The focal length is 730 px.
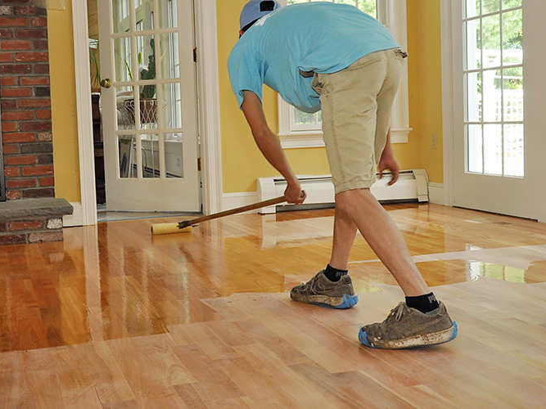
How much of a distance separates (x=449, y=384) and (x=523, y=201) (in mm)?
3192

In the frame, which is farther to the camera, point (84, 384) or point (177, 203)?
point (177, 203)

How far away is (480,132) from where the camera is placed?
5.10m

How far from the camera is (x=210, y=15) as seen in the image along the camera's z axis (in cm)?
531

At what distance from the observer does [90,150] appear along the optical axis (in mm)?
5058

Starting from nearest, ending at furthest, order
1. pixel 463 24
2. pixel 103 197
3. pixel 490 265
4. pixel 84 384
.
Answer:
pixel 84 384 < pixel 490 265 < pixel 463 24 < pixel 103 197

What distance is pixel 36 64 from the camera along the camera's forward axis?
485 cm

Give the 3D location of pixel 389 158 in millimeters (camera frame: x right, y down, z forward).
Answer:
(394, -157, 2479)

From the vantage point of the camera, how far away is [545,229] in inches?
164

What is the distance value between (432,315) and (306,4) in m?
1.01

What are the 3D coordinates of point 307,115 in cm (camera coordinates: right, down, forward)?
(26, -67, 557)

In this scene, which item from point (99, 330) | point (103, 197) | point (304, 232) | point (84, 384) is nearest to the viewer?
point (84, 384)

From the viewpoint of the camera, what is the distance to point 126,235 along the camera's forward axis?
4486mm

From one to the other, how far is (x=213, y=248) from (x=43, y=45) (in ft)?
6.48

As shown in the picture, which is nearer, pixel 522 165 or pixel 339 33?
pixel 339 33

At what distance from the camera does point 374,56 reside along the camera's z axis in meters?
2.14

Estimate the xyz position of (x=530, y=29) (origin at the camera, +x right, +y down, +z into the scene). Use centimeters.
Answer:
(160, -109, 453)

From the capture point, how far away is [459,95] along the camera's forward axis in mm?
5290

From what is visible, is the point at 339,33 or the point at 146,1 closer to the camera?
the point at 339,33

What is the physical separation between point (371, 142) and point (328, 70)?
0.25m

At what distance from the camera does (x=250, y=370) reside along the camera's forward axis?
192cm

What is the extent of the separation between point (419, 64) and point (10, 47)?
3.03 meters

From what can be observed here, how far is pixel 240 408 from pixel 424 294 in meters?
0.65
